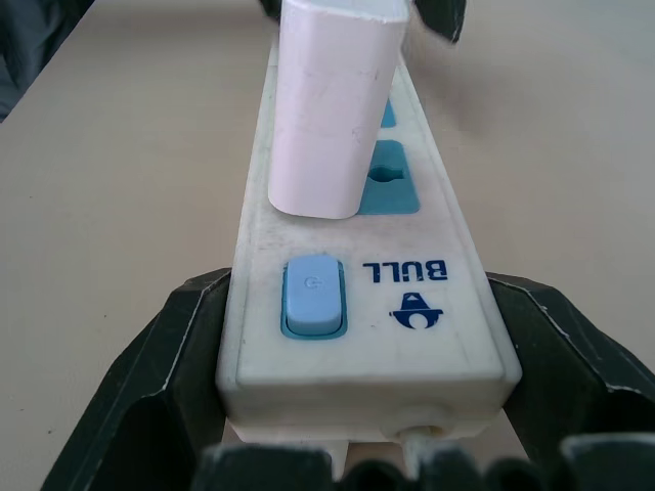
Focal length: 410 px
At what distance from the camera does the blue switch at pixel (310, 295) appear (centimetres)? Roughly 8.0 centimetres.
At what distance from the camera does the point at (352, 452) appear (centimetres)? Roughly 9.3 centimetres.
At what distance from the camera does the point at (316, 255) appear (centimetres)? Roughly 9.0 centimetres.
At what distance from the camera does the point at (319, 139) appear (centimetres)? Roughly 8.2 centimetres.
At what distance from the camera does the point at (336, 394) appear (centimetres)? Roughly 7.3 centimetres.
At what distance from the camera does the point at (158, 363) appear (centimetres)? Roughly 6.1 centimetres.
